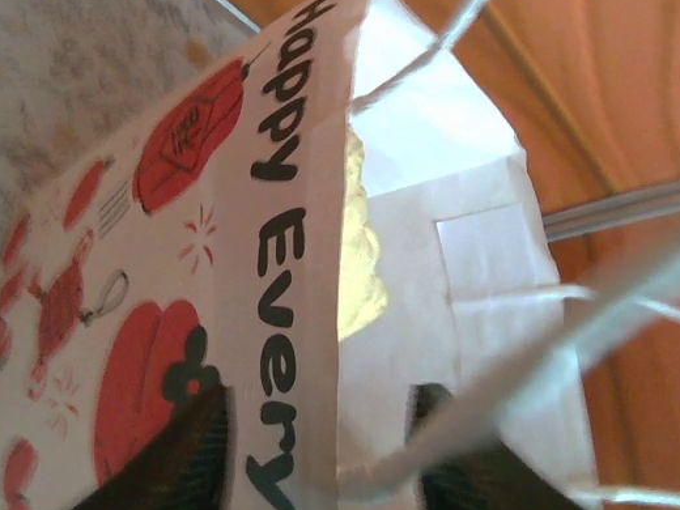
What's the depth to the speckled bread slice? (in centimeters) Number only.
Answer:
20
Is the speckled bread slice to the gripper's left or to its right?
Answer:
right
